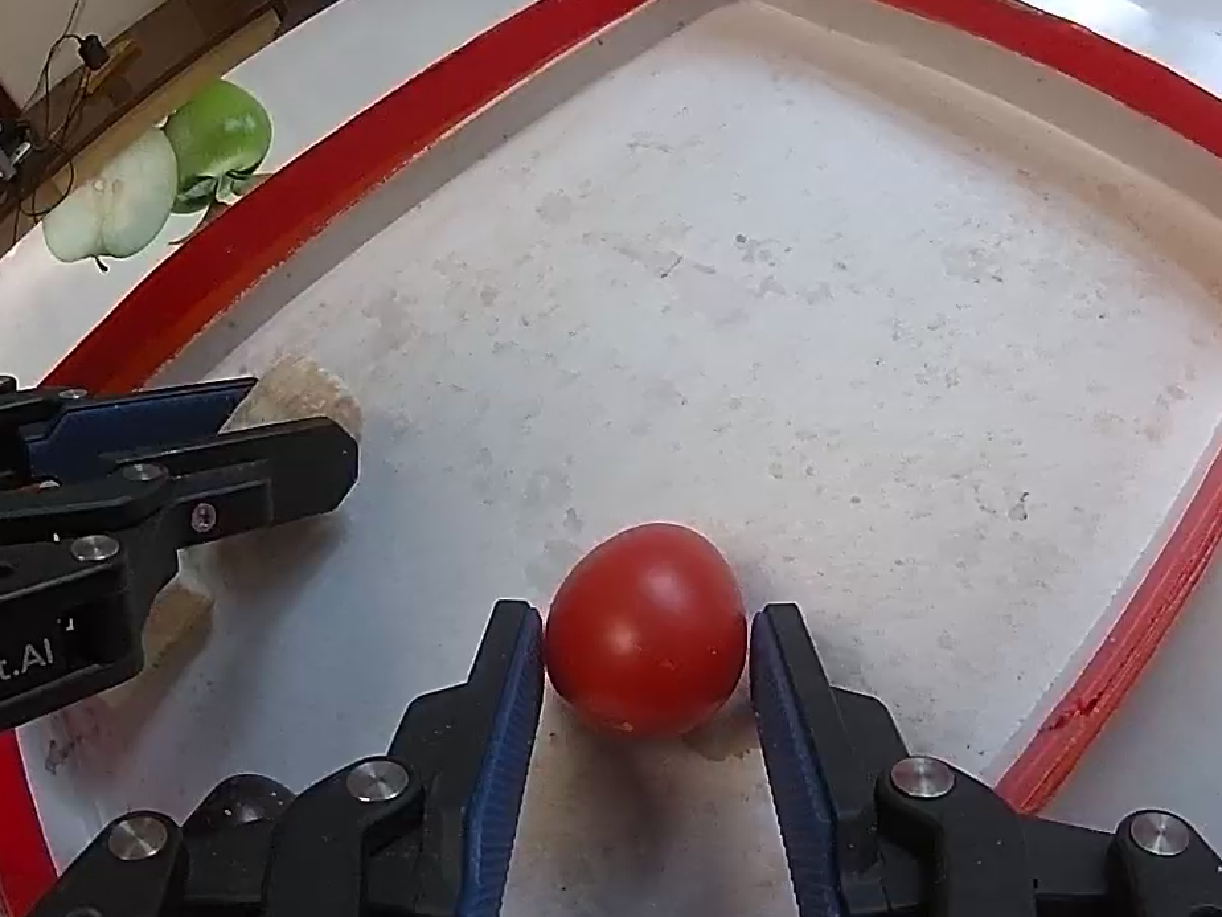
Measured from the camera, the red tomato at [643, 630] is 11 cm away.
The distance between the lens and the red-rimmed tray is 21 cm.
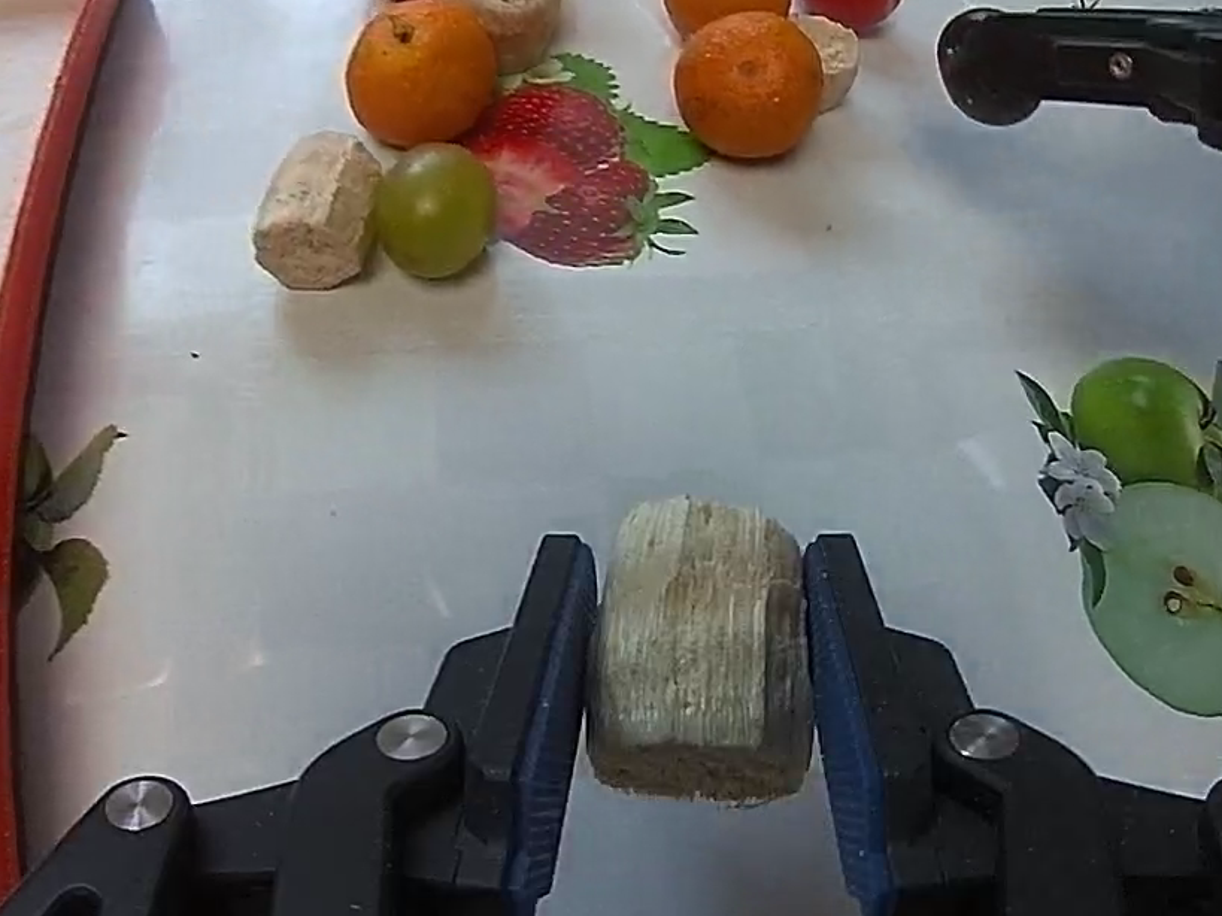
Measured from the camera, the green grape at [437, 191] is 18 cm away.
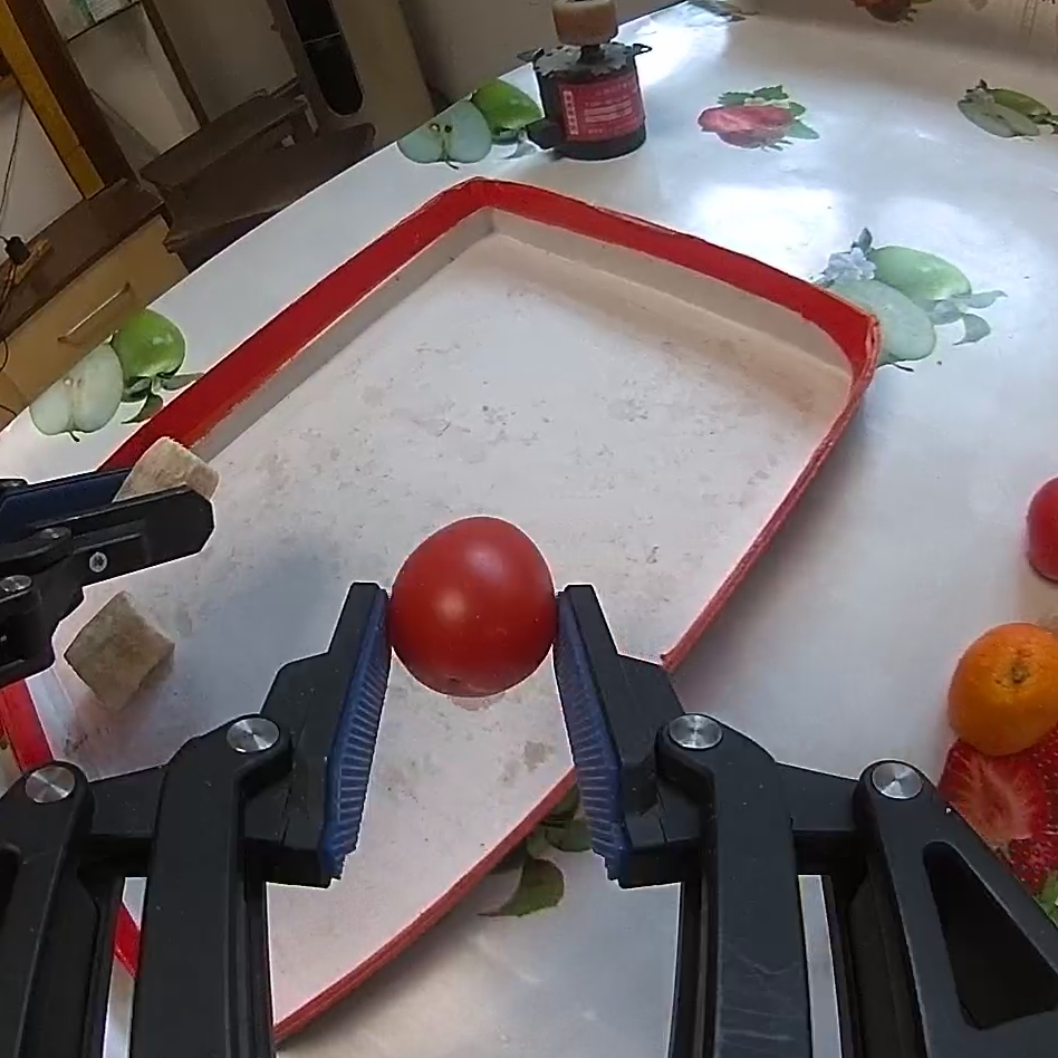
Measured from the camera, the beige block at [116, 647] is 20 cm away.
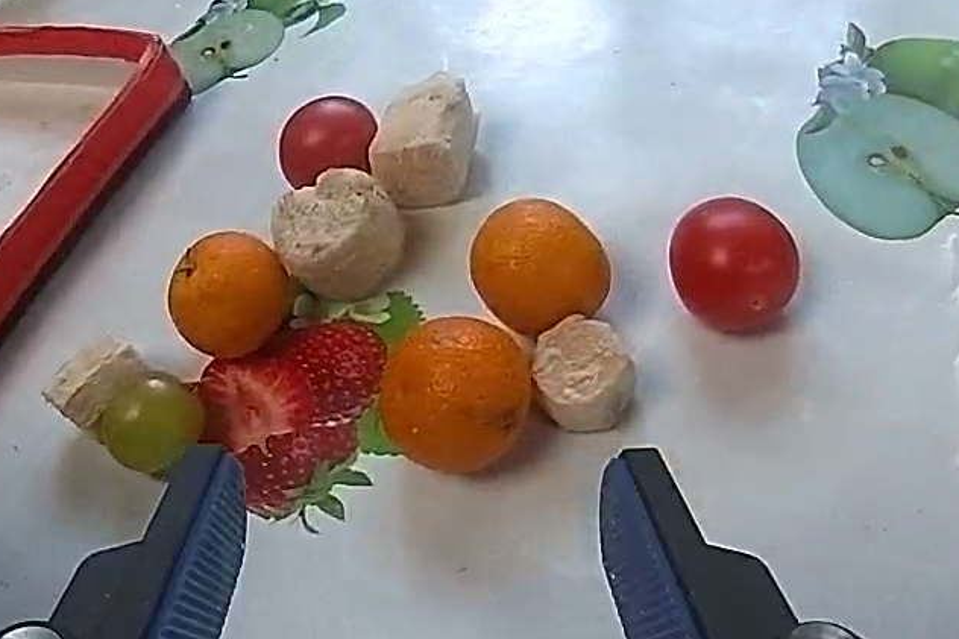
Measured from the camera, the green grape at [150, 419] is 23 cm away.
